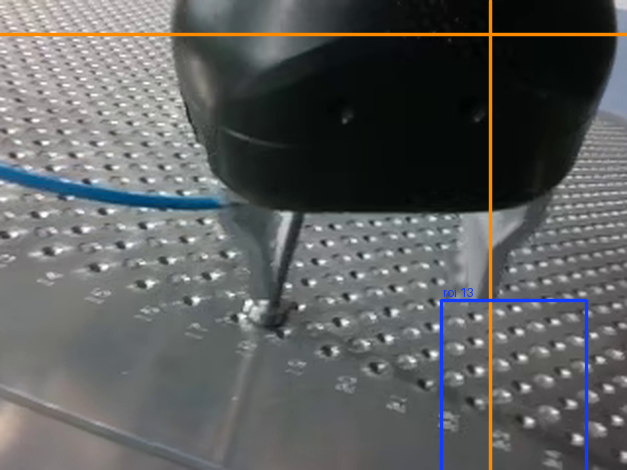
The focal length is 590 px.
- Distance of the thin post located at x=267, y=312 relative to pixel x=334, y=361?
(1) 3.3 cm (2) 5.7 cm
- 1
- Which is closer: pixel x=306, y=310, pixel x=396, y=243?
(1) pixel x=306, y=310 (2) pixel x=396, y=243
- 1
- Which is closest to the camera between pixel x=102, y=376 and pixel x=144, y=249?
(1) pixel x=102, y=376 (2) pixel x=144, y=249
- 1
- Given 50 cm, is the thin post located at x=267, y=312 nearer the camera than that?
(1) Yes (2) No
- 1
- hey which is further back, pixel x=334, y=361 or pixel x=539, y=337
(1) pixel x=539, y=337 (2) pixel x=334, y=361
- 1
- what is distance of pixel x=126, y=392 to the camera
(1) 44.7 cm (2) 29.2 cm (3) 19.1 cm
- 3
